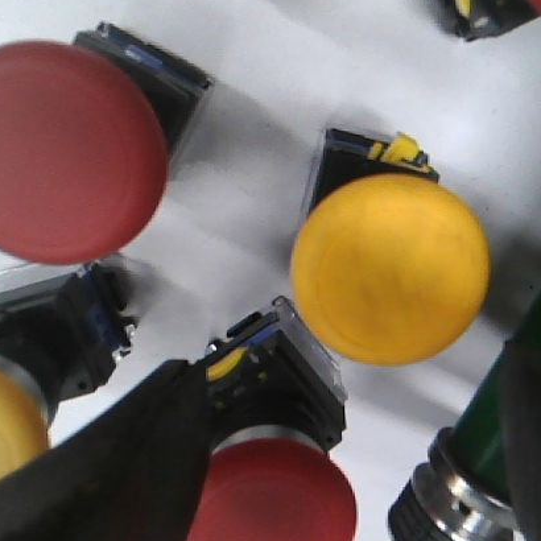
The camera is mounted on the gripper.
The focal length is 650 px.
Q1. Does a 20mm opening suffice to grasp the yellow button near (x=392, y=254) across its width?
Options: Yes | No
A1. No

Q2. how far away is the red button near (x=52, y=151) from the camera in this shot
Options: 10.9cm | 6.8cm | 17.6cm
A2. 10.9cm

